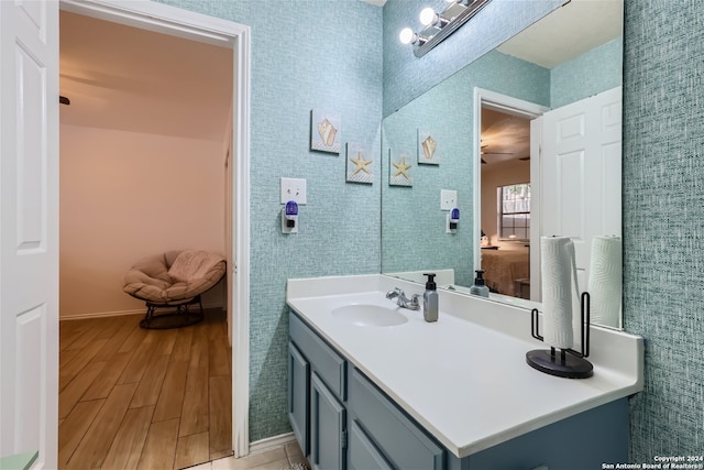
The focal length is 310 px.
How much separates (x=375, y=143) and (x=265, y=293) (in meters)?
1.05

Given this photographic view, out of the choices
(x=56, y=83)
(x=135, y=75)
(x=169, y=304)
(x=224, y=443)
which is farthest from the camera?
(x=169, y=304)

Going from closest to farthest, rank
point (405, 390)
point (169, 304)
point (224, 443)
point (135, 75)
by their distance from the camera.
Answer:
point (405, 390) < point (224, 443) < point (135, 75) < point (169, 304)

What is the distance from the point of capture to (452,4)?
1.27 metres

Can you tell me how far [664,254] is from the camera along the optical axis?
0.71 metres

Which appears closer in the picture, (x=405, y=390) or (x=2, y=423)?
(x=405, y=390)

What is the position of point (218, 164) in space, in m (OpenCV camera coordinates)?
(-1.99, -1.05, 4.57)

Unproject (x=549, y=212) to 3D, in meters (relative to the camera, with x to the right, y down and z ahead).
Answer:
(0.64, -0.07, 1.00)

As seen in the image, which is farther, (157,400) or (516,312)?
(157,400)

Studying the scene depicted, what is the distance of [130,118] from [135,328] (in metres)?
2.50

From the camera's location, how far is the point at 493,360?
856mm

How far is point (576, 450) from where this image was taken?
2.22 feet

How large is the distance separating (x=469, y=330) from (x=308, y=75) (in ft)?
4.80

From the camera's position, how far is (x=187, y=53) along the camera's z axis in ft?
7.88

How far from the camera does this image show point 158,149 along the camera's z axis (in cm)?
424

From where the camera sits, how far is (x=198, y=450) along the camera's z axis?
1.58 m

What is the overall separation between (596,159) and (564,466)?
777mm

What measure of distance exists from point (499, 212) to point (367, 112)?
0.99m

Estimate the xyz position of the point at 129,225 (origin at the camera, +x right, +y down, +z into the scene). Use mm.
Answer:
(-2970, -132, 4094)

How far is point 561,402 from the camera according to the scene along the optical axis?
644mm

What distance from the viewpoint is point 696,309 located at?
66 cm

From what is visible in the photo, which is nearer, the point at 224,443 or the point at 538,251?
the point at 538,251

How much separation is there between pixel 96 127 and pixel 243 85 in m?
3.69
